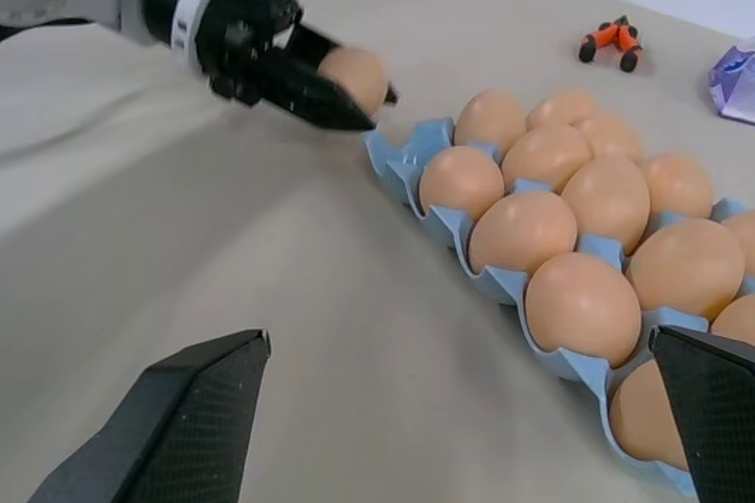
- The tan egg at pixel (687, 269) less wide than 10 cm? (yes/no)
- Yes
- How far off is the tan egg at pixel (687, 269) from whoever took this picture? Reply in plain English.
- Roughly 23.0 cm from the viewpoint.
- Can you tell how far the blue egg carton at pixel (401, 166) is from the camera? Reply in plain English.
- About 29.3 cm.
